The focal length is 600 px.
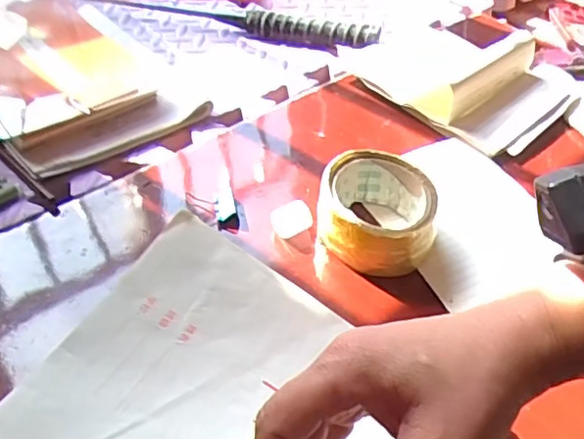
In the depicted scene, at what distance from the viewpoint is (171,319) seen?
0.406 meters

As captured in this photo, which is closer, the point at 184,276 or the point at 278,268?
the point at 184,276

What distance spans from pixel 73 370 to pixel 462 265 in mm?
294

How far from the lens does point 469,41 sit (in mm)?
743

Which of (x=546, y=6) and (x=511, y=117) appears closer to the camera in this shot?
(x=511, y=117)

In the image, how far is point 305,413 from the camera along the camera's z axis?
245mm

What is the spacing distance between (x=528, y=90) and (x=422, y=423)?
506 millimetres

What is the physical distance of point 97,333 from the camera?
39.9 cm

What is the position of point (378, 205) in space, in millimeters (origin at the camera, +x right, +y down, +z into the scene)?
(76, -12, 523)

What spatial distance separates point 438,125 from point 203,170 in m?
0.237

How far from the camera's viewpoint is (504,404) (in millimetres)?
236

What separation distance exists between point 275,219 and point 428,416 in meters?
0.278

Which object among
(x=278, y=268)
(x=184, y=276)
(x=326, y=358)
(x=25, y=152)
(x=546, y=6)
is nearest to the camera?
(x=326, y=358)

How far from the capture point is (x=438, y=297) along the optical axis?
45.1 centimetres

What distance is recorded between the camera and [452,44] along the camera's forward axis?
0.748m

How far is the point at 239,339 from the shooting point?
0.403 m

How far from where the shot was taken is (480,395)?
23.4cm

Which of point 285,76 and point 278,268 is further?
point 285,76

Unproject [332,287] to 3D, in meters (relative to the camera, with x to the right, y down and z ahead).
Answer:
(0.031, 0.052, 0.463)

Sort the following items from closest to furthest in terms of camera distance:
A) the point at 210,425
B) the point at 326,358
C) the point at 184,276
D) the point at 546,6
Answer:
1. the point at 326,358
2. the point at 210,425
3. the point at 184,276
4. the point at 546,6

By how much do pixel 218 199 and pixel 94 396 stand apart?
7.87 inches

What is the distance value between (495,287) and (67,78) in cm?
45.1

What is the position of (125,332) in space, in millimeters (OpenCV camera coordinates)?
(-111, 76, 401)
